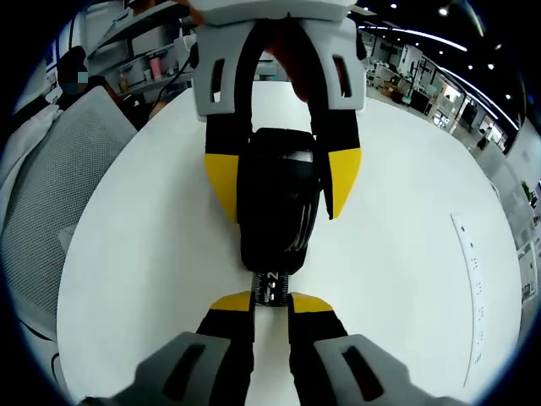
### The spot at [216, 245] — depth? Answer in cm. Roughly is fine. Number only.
15

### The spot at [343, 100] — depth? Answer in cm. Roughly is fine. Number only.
8

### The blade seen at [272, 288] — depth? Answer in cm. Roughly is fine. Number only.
12

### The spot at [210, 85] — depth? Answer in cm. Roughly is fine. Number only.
8

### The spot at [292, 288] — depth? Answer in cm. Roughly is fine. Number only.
13

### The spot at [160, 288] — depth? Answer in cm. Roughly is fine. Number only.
12

